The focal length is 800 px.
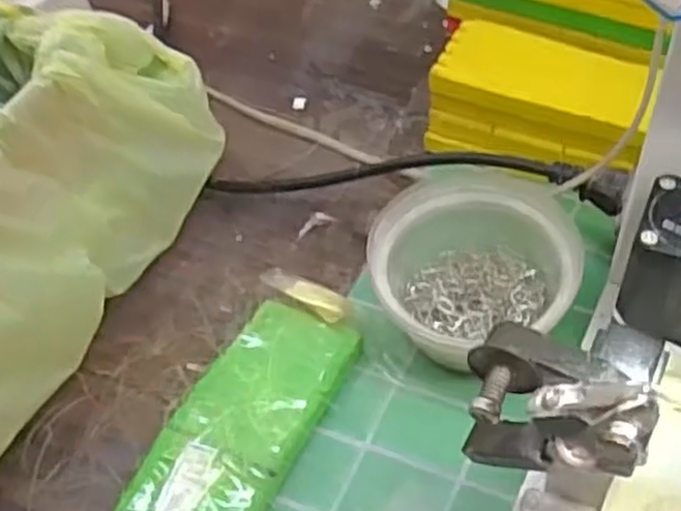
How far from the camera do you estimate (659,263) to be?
0.298 m

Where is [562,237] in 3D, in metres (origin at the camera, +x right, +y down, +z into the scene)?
(0.106, -0.009, 0.378)

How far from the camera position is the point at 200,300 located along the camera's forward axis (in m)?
0.435

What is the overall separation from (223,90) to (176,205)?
0.115 metres

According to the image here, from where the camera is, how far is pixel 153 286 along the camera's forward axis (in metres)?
0.450

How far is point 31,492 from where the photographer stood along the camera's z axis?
0.377 m

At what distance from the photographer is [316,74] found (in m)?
0.544

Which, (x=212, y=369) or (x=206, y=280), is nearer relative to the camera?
(x=212, y=369)

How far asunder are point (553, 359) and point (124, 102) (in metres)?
0.258

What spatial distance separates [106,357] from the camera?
1.375 ft

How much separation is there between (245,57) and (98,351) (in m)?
0.230

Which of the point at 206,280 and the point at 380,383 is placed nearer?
the point at 380,383

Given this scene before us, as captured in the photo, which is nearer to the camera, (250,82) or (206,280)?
(206,280)

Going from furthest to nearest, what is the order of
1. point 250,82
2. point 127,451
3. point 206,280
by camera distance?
1. point 250,82
2. point 206,280
3. point 127,451

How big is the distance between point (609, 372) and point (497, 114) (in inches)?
9.89

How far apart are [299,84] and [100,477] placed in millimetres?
276

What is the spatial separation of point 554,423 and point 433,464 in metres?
0.137

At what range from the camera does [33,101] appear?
0.389 metres

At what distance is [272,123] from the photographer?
0.514 meters

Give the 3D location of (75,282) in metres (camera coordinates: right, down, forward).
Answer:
(-0.116, 0.015, 0.388)

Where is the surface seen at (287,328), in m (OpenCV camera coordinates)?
(-0.025, 0.037, 0.404)

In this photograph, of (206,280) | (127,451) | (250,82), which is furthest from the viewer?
(250,82)

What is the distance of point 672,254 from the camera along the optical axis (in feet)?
0.953
